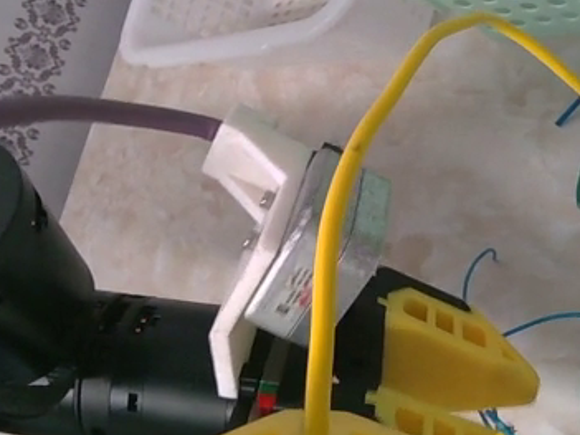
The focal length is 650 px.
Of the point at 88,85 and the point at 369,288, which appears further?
the point at 88,85

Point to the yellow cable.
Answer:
(342, 177)

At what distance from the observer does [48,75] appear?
0.804 metres

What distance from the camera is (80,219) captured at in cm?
73.1

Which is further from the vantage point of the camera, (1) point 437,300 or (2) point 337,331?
(1) point 437,300

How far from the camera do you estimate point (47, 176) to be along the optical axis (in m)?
0.812

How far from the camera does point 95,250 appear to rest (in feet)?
2.233

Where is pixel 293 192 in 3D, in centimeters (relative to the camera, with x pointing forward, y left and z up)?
(17.4, -0.1, 0.7)

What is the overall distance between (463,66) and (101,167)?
46.1 centimetres

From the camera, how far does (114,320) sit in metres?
0.228

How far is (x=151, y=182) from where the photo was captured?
0.633 m

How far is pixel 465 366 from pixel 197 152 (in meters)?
0.401

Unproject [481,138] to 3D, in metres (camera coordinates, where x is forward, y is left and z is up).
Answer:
(0.365, -0.109, 0.045)

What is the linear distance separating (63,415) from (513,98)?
0.276 m

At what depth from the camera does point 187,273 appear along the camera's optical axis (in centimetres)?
54.3

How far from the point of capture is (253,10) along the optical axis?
554mm

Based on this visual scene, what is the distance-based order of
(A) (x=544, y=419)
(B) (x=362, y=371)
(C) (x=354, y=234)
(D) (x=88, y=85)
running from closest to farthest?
1. (C) (x=354, y=234)
2. (B) (x=362, y=371)
3. (A) (x=544, y=419)
4. (D) (x=88, y=85)

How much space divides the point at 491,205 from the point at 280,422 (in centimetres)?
28.7
